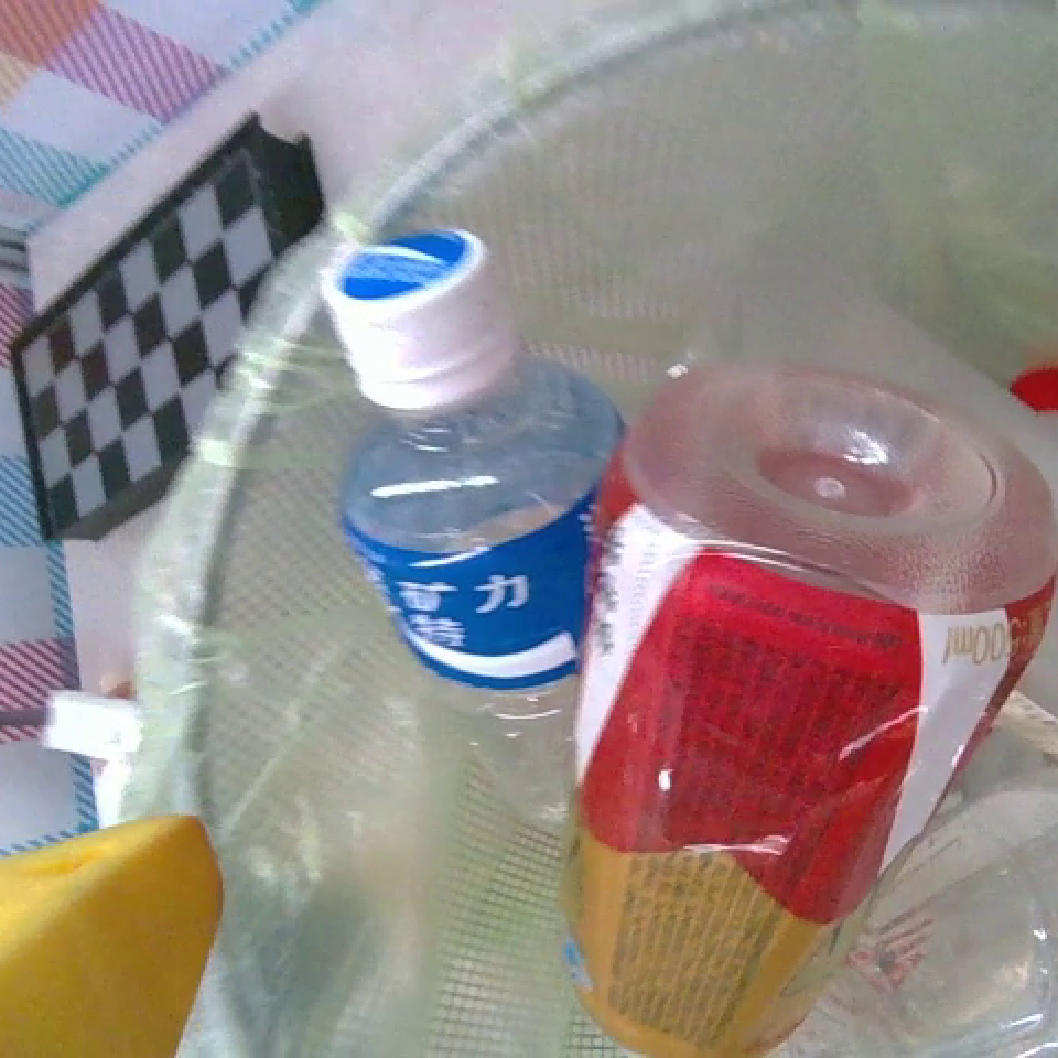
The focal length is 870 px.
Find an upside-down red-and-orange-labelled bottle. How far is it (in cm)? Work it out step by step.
Position in the image: (814, 730)
Edge pixels: (583, 692), (973, 748)
Apparent span = sqrt((973 - 583)^2 + (748 - 692)^2) = 394 px
Real span ≈ 6.1 cm
Distance from the camera = focal length * real span / apparent span = 870 * 6.1 / 394 = 13.5 cm
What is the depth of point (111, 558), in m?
0.727
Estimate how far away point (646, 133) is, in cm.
15.0
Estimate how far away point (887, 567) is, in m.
0.122
